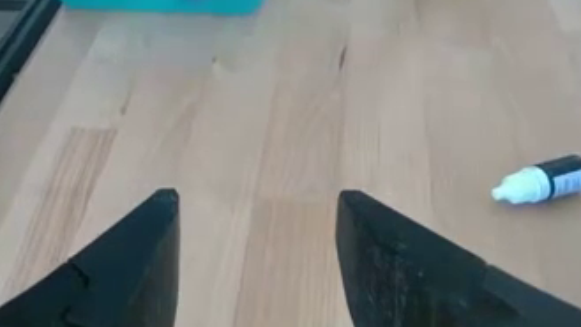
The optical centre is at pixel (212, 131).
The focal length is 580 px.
Determine the vector, in centimeters, from the camera's origin to the tiny whitish food coloring bottle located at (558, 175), with components along x forward, y right, z up.
(29.0, 17.8, -2.5)
